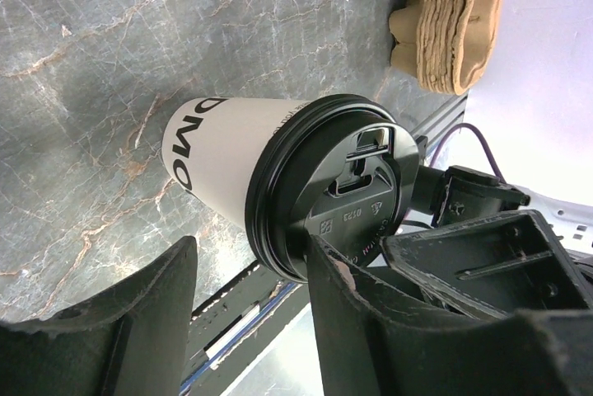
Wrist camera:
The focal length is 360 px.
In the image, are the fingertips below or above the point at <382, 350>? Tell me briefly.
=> The fingertips appear above the point at <382, 350> in the image.
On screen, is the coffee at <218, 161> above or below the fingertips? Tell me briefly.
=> In the 2D image, the coffee at <218, 161> is above the fingertips.
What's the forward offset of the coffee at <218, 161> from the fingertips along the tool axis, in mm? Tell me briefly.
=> 40mm or so.
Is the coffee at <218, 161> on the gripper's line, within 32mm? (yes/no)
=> Yes.
